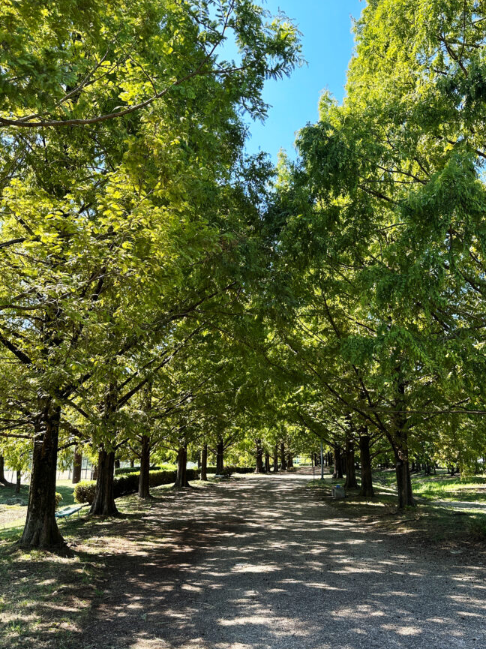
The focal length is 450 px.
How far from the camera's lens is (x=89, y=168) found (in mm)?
7166

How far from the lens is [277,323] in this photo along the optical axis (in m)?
8.08

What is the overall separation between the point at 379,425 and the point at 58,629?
33.1 ft

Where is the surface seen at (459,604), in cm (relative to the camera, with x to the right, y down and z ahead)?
(273, 353, 562)

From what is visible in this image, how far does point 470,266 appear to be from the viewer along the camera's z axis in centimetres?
849

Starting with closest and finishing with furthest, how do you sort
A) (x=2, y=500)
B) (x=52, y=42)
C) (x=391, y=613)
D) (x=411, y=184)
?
(x=52, y=42), (x=391, y=613), (x=411, y=184), (x=2, y=500)

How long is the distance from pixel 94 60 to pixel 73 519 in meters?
13.0

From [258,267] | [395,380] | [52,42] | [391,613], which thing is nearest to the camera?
[52,42]

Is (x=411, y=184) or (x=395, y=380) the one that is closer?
(x=411, y=184)

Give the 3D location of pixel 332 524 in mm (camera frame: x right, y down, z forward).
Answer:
(2559, 5713, 12825)

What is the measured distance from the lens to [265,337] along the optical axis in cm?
914

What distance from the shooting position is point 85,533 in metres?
11.0

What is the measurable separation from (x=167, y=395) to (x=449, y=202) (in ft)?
42.6

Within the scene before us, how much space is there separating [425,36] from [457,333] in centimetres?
487

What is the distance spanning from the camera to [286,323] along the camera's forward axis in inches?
305

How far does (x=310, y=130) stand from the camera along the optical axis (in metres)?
7.64

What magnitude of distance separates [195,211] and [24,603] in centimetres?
563

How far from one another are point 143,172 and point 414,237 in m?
3.73

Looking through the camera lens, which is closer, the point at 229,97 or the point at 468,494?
the point at 229,97

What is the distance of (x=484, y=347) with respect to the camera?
751 centimetres

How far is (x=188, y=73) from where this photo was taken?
534cm

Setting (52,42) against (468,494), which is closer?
(52,42)

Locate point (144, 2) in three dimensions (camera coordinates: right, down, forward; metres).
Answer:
(-1.04, -3.40, 4.90)
